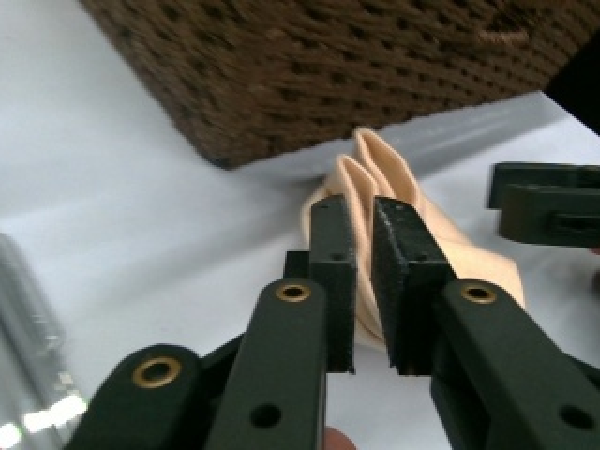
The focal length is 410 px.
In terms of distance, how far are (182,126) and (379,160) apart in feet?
0.287

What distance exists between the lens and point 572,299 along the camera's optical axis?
0.698 feet

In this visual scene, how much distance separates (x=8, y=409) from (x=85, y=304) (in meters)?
0.032

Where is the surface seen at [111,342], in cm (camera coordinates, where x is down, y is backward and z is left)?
(3.4, -12.0, 5.4)

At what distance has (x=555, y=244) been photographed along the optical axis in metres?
0.163

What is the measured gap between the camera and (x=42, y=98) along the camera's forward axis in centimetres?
16.8

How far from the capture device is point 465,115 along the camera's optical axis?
0.304m

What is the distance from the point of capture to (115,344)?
0.392 feet

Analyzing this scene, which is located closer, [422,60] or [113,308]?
[113,308]

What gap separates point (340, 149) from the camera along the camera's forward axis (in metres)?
0.219

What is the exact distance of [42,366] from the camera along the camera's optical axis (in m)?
0.109

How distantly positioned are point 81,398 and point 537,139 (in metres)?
0.352

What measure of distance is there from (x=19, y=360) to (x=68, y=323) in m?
0.015

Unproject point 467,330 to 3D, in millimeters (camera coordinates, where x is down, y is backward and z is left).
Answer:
(16, -59, -25)

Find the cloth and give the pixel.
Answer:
(482, 267)

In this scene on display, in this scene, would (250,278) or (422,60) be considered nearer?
(250,278)

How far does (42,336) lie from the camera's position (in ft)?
0.372
